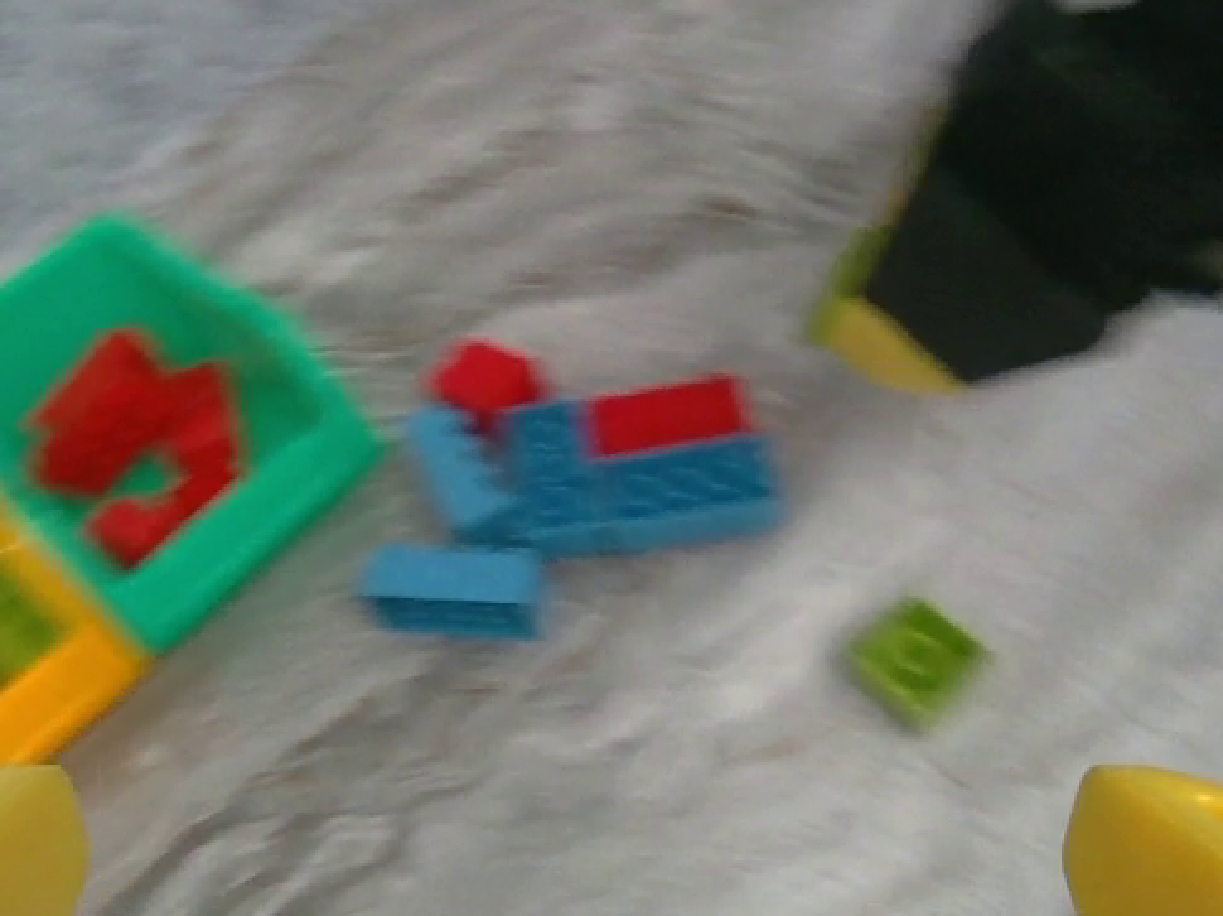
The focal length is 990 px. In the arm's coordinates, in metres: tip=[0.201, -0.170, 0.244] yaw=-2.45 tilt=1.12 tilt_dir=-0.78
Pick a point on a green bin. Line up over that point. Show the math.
Green bin: pixel (253, 526)
Where the gripper would land: below the image
Error right in the image ≈ -0.162 m
Error up in the image ≈ 0.179 m
Image right, in the arm's axes = (cos(yaw), sin(yaw)) = (cos(-2.45), sin(-2.45)) = (-0.770, -0.638)
Image up, in the arm's axes = (-sin(yaw), cos(yaw)) = (0.638, -0.770)
Move = error right * image right + error up * image up = -0.162 * (-0.770, -0.638) + 0.179 * (0.638, -0.770) = (0.239, -0.034) m
New position = tip + move = (0.201, -0.170) + (0.239, -0.034) = (0.440, -0.204) m
Length of the move = sqrt(0.239^2 + (-0.034)^2) = 0.241 m
Already lined up (within 0.02 m)? 0.241 >= 0.02, so no
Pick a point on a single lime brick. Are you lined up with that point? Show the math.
Single lime brick: pixel (914, 659)
Where the gripper would land: below the image
Error right in the image ≈ 0.069 m
Error up in the image ≈ 0.114 m
Image right, in the arm's axes = (cos(yaw), sin(yaw)) = (cos(-2.45), sin(-2.45)) = (-0.770, -0.638)
Image up, in the arm's axes = (-sin(yaw), cos(yaw)) = (0.638, -0.770)
Move = error right * image right + error up * image up = 0.069 * (-0.770, -0.638) + 0.114 * (0.638, -0.770) = (0.020, -0.132) m
New position = tip + move = (0.201, -0.170) + (0.020, -0.132) = (0.221, -0.302) m
Length of the move = sqrt(0.020^2 + (-0.132)^2) = 0.134 m
Lined up (within 0.02 m)? 0.134 >= 0.02, so no
